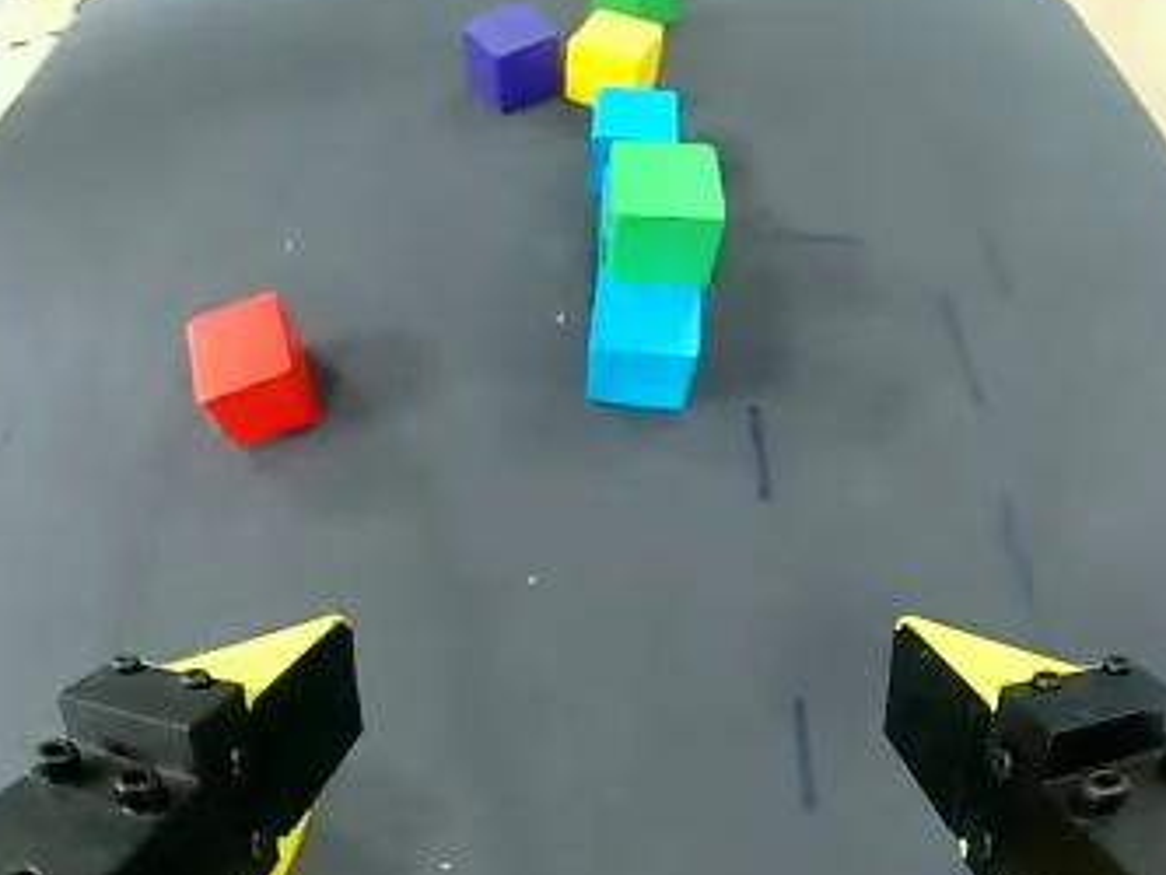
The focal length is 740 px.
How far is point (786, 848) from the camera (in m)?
0.161
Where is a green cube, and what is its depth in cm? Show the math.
Position in the image: (663, 194)
Endpoints: (660, 280), (667, 144)
Size in pixels = sqrt((667 - 660)^2 + (280 - 144)^2) = 136 px
Physical size: about 3.8 cm
Distance = focal length * physical size / size in pixels = 740 * 3.8 / 136 = 20.7 cm
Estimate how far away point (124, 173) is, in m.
0.257
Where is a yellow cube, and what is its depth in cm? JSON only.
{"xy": [614, 47], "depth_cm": 27.3}
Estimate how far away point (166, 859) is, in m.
0.046
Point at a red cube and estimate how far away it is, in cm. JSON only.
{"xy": [250, 362], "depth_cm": 18.5}
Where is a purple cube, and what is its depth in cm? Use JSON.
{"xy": [512, 47], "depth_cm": 26.9}
